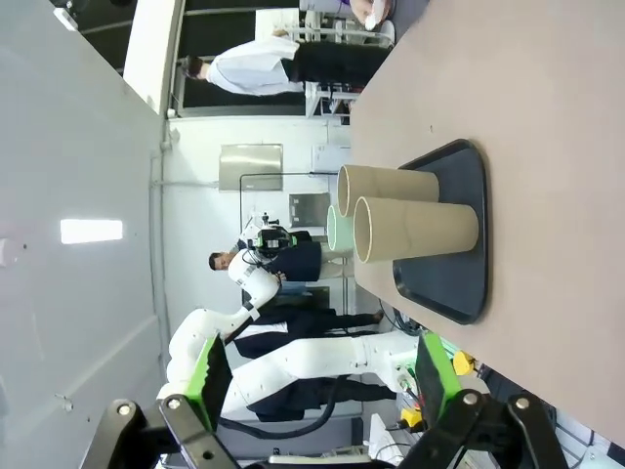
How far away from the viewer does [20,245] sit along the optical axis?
1.554 meters

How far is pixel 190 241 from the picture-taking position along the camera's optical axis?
4165mm

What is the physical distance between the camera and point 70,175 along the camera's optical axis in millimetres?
2130

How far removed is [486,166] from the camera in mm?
417

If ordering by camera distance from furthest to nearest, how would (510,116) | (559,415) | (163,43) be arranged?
1. (163,43)
2. (559,415)
3. (510,116)

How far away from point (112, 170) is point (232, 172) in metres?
1.610

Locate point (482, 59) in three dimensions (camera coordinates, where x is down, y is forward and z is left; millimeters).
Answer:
(-245, 390, -220)

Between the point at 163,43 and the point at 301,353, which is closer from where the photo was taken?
the point at 301,353

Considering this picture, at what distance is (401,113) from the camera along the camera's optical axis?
694 millimetres

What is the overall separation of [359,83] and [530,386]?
8.079 ft

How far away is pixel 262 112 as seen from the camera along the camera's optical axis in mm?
4234

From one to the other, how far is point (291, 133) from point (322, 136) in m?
0.393

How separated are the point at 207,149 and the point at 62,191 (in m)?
2.336

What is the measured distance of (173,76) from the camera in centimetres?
395.1

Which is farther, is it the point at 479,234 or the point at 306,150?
the point at 306,150

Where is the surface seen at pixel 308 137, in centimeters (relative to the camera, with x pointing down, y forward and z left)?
(-132.6, 427.9, 11.4)

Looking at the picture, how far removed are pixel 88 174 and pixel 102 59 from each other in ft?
3.359

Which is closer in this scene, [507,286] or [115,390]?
[507,286]

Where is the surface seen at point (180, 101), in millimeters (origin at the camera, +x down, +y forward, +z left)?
(-1836, 4077, 1767)

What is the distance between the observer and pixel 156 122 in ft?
12.736

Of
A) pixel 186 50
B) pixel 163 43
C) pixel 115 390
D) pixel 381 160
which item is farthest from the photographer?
pixel 186 50

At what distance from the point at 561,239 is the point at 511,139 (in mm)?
138

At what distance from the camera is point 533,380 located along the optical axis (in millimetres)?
321
